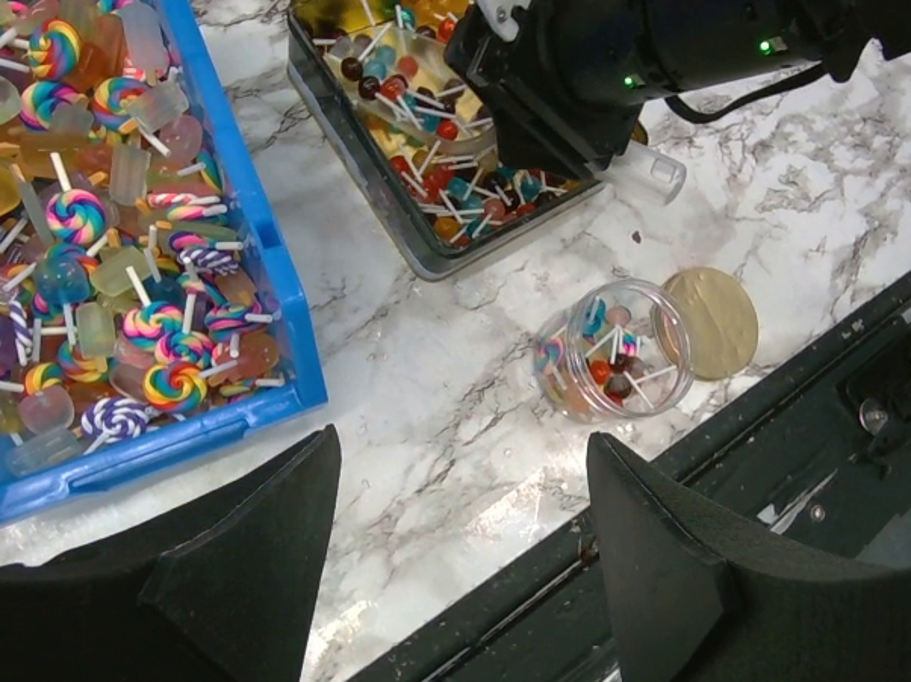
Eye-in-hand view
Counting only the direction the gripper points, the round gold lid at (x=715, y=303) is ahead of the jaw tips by 23 centimeters.
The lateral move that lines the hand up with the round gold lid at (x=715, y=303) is 17 centimeters right.
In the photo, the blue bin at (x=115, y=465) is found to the left of the gripper.
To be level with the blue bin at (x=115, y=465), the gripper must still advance 5 centimeters.
